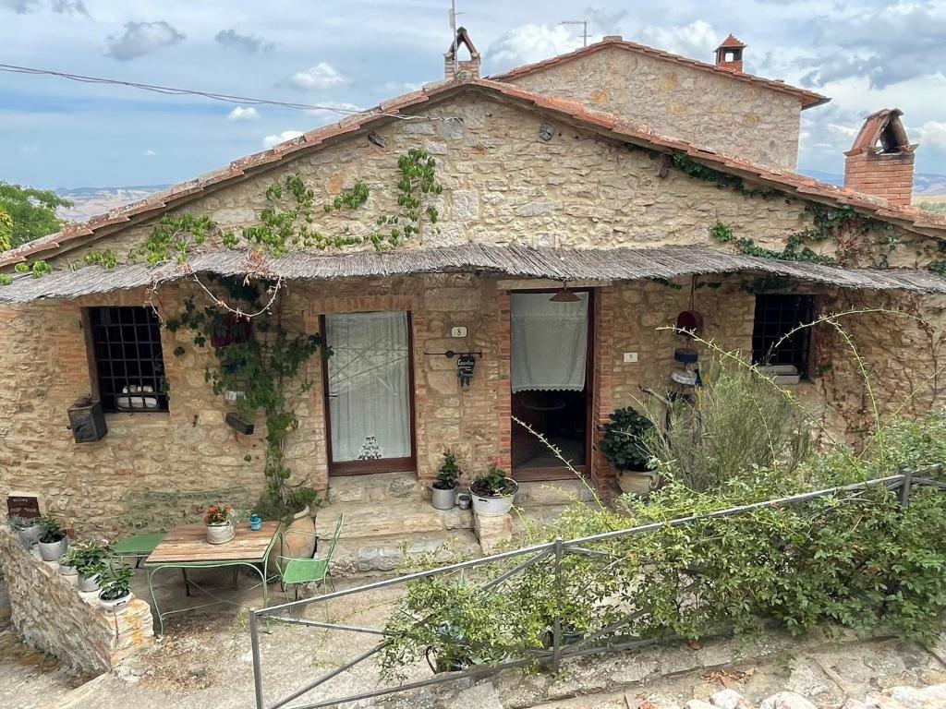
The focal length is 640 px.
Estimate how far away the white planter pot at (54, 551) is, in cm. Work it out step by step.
Endpoints: (37, 547), (67, 547)
True size: about 34.0 cm
Apparent size = 67 - 37 = 30 px
Distance = focal length * true size / apparent size = 640 * 34.0 / 30 = 725.3 cm
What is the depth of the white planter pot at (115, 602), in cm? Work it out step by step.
Endpoints: (99, 599), (133, 597)
True size: about 33.1 cm
Apparent size = sqrt((133 - 99)^2 + (599 - 597)^2) = 34 px
Distance = focal length * true size / apparent size = 640 * 33.1 / 34 = 623.1 cm
